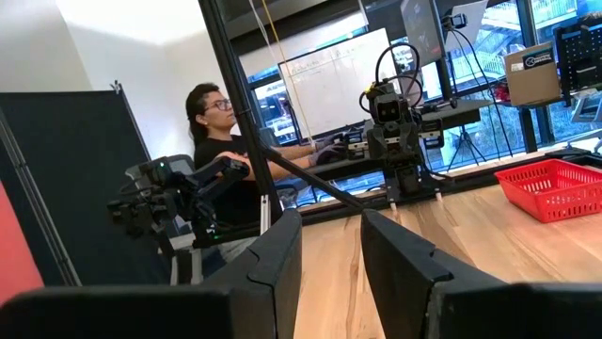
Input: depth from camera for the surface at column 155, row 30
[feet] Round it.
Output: 10 feet or so.
